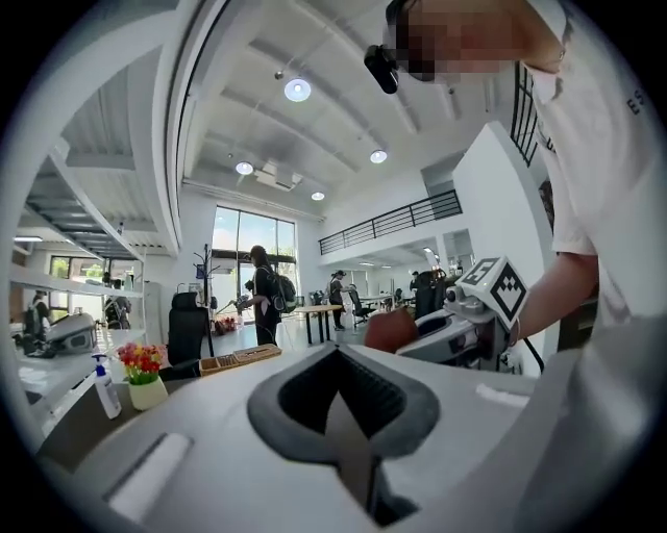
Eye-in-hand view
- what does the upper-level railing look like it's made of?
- It looks like black-painted metal.
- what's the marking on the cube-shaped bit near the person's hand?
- black and white square fiducial-style markers
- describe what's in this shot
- A fisheye gripper view over a pale tabletop in a bright, high-ceilinged workspace, with a person leaning in at right holding a device and other people in the background.
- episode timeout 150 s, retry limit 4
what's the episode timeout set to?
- The episode timeout is 150 s.
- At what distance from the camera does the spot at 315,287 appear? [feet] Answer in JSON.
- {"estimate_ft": 24.2}
